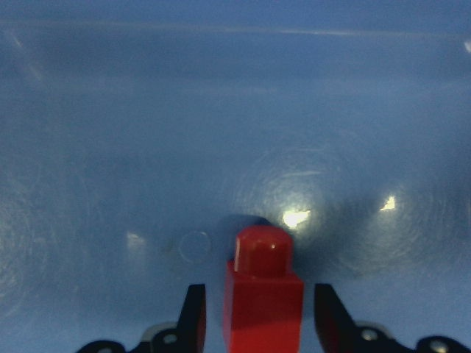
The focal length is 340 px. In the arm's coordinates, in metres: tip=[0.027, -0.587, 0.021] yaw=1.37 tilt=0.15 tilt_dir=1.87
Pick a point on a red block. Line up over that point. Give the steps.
Red block: at (263, 294)
Where the gripper would land: (263, 300)
Offset right in the image ≈ -0.003 m
Offset up in the image ≈ 0.010 m
Image right, in the arm's axes = (cos(yaw), sin(yaw)) = (cos(1.37), sin(1.37)) = (0.199, 0.980)
Image up, in the arm's axes = (-sin(yaw), cos(yaw)) = (-0.980, 0.199)
Move = offset right × image right + offset up × image up = -0.003 × (0.199, 0.980) + 0.010 × (-0.980, 0.199) = (-0.010, -0.001) m
Target = tip + move = (0.027, -0.587) + (-0.010, -0.001) = (0.017, -0.588) m
Length of the move = √((-0.010)² + (-0.001)²) = 0.010 m
Already lined up (within 0.02 m)? 0.010 < 0.02, so yes
